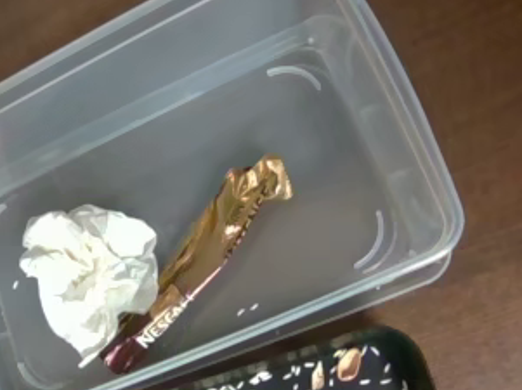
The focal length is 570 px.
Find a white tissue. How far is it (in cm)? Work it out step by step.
Location: (89, 259)
Edges: (40, 300), (155, 243)
Size in the image = sqrt((155 - 40)^2 + (300 - 243)^2) = 128 px
Actual size ≈ 8.2 cm
Distance from the camera = focal length * actual size / size in the image = 570 * 8.2 / 128 = 36.5 cm
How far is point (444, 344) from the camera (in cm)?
33.6
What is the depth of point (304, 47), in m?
0.376
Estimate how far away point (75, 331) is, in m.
0.358
